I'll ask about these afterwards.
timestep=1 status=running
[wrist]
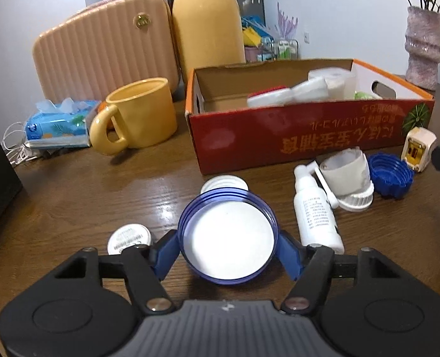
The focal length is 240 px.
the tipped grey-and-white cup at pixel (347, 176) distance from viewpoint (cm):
17.6
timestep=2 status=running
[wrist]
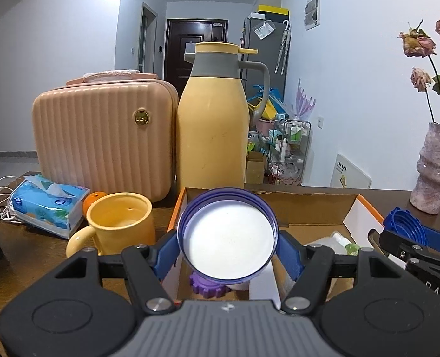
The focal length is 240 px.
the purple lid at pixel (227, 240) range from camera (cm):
14.8
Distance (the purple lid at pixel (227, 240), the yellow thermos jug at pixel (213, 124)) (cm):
27.9
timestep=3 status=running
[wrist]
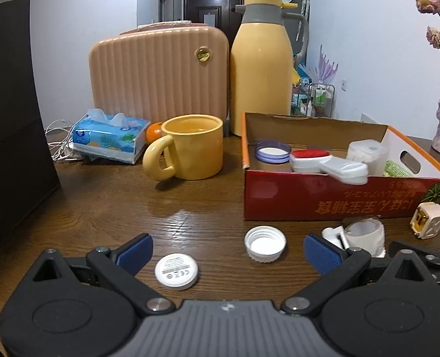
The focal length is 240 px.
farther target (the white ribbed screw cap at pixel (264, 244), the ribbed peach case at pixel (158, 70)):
ribbed peach case
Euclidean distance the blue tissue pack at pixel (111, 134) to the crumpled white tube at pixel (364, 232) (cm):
40.1
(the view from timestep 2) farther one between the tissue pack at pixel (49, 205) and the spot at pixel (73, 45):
spot at pixel (73, 45)
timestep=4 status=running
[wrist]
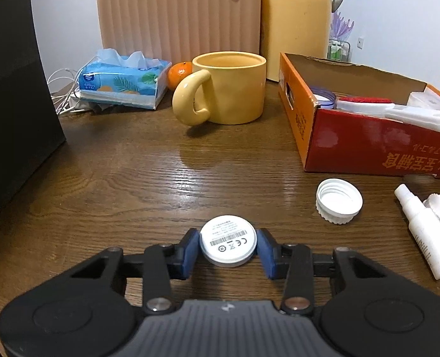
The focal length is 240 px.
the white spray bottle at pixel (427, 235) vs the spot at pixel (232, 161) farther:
spot at pixel (232, 161)
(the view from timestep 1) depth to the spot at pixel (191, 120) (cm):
21.0
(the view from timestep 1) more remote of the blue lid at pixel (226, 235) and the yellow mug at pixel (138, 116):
yellow mug
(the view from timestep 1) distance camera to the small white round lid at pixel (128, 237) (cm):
18.6
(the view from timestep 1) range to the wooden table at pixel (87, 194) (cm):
25.8
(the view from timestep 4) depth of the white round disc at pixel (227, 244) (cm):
15.8
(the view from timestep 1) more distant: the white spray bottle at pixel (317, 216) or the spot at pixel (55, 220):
spot at pixel (55, 220)
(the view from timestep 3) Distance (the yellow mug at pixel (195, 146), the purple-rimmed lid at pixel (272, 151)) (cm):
15.9
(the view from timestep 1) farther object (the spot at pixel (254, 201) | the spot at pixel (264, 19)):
spot at pixel (264, 19)
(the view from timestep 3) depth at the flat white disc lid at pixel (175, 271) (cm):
20.8
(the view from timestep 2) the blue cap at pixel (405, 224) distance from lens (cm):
17.4
